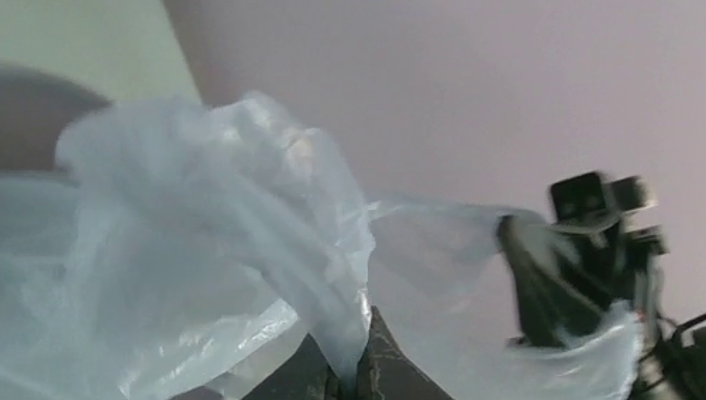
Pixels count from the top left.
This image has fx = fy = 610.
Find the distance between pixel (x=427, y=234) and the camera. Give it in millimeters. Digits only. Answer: 303
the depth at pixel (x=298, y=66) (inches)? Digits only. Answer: 34.3
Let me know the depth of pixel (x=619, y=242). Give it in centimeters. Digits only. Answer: 37.3
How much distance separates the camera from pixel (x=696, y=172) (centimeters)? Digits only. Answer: 69.2
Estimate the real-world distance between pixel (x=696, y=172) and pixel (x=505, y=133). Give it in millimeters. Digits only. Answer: 224
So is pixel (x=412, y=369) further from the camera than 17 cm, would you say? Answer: no
